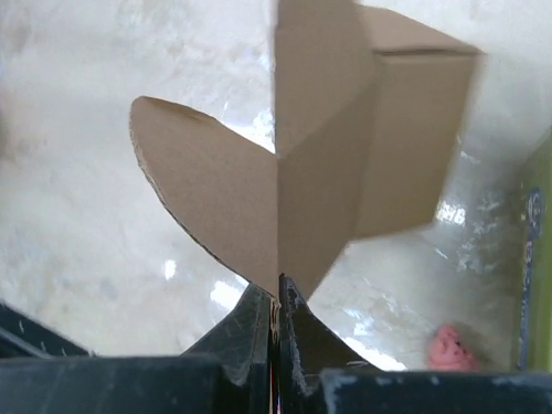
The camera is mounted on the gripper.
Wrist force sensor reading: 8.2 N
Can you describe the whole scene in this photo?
A dark two-fingered gripper at the bottom of the view is closed on a folded piece of cardboard. Beneath it is a pale, shiny surface with bright reflections. A small lumpy object sits near the lower right, next to part of a green item at the right edge.
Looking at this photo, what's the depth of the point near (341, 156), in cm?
18.0
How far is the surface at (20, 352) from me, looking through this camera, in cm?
48.1
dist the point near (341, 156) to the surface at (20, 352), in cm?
47.5
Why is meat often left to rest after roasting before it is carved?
Resting helps the meat hold on to its juices when it is cut.
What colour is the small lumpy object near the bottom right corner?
Pinkish red
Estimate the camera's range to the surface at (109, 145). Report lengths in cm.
47.5
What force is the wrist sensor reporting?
8.2 N
